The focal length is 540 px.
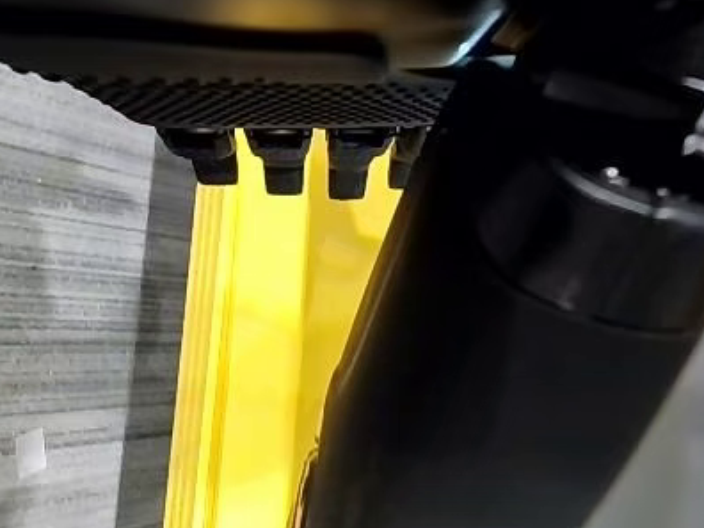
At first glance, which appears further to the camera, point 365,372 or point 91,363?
point 91,363

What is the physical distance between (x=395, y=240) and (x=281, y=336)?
0.407m

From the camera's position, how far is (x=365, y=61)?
2.44 inches

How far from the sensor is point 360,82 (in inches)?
2.75

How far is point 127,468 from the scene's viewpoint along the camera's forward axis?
582mm

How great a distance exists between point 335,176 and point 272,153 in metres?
0.021

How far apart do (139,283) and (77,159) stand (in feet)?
0.489

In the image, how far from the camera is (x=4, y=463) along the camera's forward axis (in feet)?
1.637

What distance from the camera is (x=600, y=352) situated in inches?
2.48

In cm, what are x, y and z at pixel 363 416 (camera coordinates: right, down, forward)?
(0.2, 2.2, 7.8)

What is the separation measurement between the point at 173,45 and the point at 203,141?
6.9cm

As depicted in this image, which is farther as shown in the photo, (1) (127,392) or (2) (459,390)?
(1) (127,392)

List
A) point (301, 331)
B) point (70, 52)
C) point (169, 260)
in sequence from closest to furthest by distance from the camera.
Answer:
point (70, 52) < point (301, 331) < point (169, 260)

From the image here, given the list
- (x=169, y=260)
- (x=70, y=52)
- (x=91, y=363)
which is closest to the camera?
(x=70, y=52)

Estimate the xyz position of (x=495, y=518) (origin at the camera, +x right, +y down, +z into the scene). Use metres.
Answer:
(0.020, 0.035, 0.079)

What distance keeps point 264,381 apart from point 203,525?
0.371 ft

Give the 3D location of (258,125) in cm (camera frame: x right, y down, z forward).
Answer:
(-1.7, -2.6, 9.8)

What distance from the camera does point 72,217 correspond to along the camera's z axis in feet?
1.785

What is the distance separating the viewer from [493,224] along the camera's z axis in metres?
0.061

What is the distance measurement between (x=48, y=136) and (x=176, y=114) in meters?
0.533

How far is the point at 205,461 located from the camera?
416mm

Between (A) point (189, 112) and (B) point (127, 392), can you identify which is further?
(B) point (127, 392)

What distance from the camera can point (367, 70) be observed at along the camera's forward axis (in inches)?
2.54
